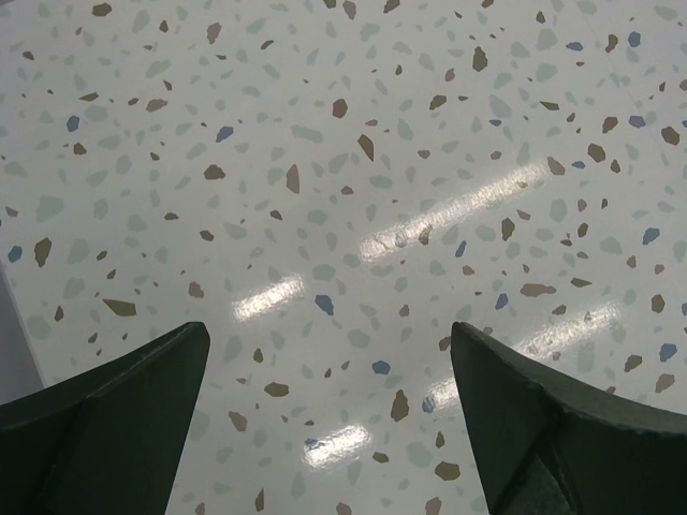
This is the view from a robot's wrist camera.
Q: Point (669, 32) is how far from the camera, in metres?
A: 0.393 m, roughly.
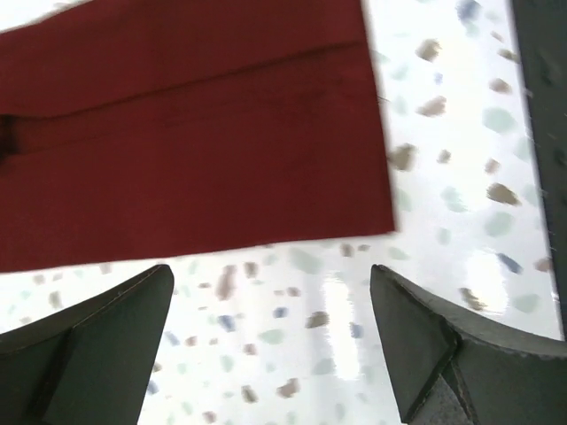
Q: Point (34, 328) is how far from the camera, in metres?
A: 0.081 m, roughly.
